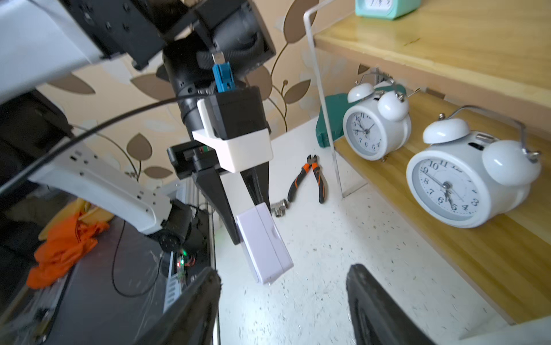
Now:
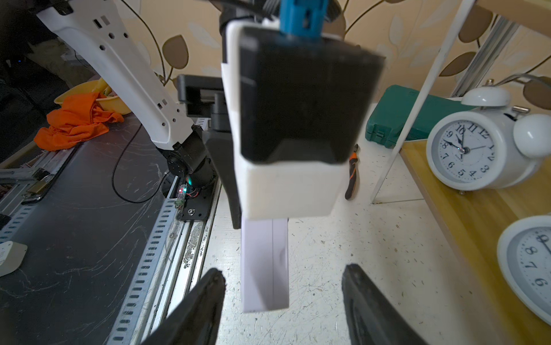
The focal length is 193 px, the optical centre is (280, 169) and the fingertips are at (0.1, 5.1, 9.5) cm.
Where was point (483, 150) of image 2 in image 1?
[374, 126]
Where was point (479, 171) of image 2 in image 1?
[380, 142]
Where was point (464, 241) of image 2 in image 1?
[394, 195]
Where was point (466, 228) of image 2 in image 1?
[393, 185]
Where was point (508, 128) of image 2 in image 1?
[376, 107]
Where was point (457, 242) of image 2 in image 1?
[389, 198]
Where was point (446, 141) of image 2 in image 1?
[355, 130]
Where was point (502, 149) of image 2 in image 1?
[379, 123]
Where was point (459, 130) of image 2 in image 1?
[357, 119]
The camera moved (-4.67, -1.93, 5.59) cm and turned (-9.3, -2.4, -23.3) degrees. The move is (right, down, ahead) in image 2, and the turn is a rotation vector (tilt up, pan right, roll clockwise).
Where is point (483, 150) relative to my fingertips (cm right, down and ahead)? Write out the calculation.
In image 1: (374, 126)
Lens distortion: small
With the camera's turn undone = (374, 126) rotated by (9.3, 2.4, 23.3) degrees = (404, 137)
Disparity in x = 404 - 483 = -79 px
Pixels from centre = 404 - 280 = 124 px
Depth = (focal length × move right - pixels from centre × move ahead) / disparity = (193 × (-4.67) - 124 × 5.59) / (-79) = (-901.31 - 693.16) / (-79) = -1594.47 / (-79) = 20.2 cm
Right of the camera ≈ 21.4 cm
Down from the camera ≈ -1.8 cm
From the fingertips = (right, down, depth) - fingertips = (21.4, -1.8, 20.2) - (0.1, 5.1, 9.5) = (21.3, -6.9, 10.7) cm
Between the fingers? no
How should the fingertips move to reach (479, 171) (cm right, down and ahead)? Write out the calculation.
In image 1: (380, 142)
Lens distortion: small
With the camera's turn undone = (380, 142) rotated by (9.3, 2.4, 23.3) degrees = (401, 155)
Disparity in x = 401 - 479 = -78 px
Pixels from centre = 401 - 280 = 121 px
Depth = (focal length × move right - pixels from centre × move ahead) / disparity = (193 × (-4.67) - 121 × 5.59) / (-78) = (-901.31 - 676.39) / (-78) = -1577.7 / (-78) = 20.2 cm
Right of the camera = (x - centre x) × depth / focal length = (479 - 280) × 20.2 / 193 = 20.8 cm
Down from the camera = (y - centre y) × depth / focal length = (171 - 169) × 20.2 / 193 = 0.2 cm
From the fingertips = (right, down, depth) - fingertips = (20.8, 0.2, 20.2) - (0.1, 5.1, 9.5) = (20.7, -4.9, 10.7) cm
Between the fingers? no
